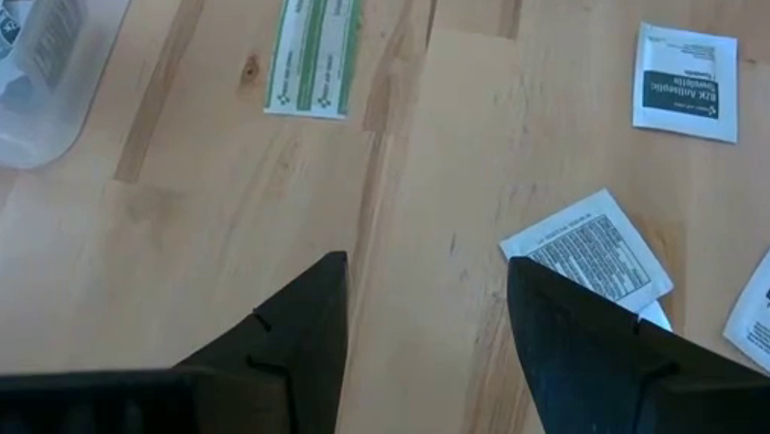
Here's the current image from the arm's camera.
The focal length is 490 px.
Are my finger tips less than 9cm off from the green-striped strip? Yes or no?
No.
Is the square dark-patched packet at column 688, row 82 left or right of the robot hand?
right
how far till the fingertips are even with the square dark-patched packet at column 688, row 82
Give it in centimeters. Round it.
15
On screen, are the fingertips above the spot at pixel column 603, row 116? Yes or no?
No.
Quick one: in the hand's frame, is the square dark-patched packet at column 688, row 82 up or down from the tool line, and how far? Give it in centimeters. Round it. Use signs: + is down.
-2
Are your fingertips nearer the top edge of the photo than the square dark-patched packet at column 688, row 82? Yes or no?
No.
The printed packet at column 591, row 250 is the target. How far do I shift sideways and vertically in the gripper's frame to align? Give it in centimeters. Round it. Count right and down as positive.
8, 4
